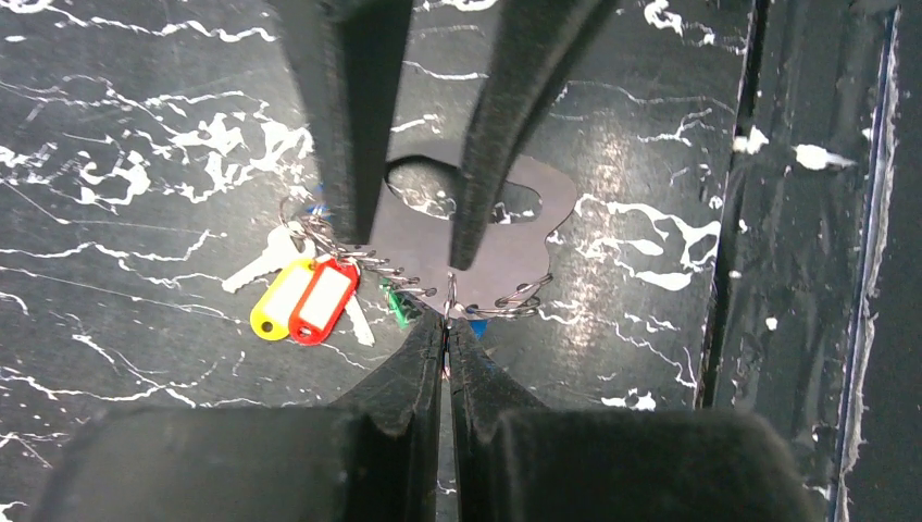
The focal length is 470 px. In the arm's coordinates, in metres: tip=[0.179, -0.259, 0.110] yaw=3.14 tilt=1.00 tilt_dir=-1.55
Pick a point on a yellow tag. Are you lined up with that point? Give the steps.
Yellow tag: pixel (270, 314)
Going straight down, the gripper lands at: (455, 322)
Error right in the picture: about -0.094 m
Error up in the picture: about 0.004 m
Picture right, in the arm's axes = (cos(yaw), sin(yaw)) = (cos(3.14), sin(3.14)) = (-1.000, 0.002)
Picture up, in the arm's axes = (-sin(yaw), cos(yaw)) = (-0.002, -1.000)
Move = error right * picture right + error up * picture up = -0.094 * (-1.000, 0.002) + 0.004 * (-0.002, -1.000) = (0.094, -0.004) m
Target = tip + move = (0.179, -0.259) + (0.094, -0.004) = (0.273, -0.263) m
Length of the move = sqrt(0.094^2 + (-0.004)^2) = 0.094 m
Lined up (within 0.02 m)? 0.094 >= 0.02, so no
